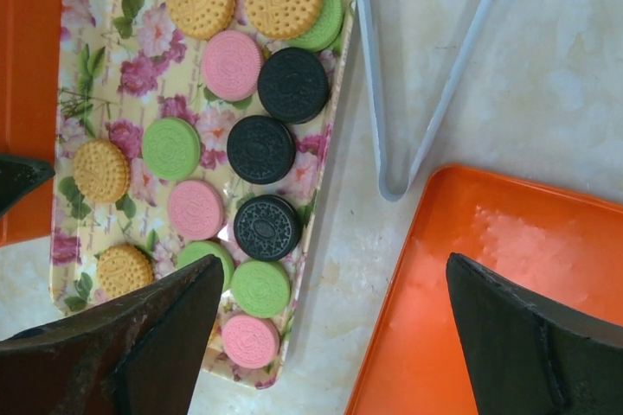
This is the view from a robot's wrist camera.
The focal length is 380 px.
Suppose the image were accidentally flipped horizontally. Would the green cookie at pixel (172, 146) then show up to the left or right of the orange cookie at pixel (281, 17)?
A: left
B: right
B: right

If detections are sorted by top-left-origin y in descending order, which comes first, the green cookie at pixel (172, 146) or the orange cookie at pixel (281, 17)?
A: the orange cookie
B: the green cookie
B: the green cookie

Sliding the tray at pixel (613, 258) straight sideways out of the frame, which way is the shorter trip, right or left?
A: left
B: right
B: right

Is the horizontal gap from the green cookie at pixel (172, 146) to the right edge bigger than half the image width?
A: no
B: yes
B: yes

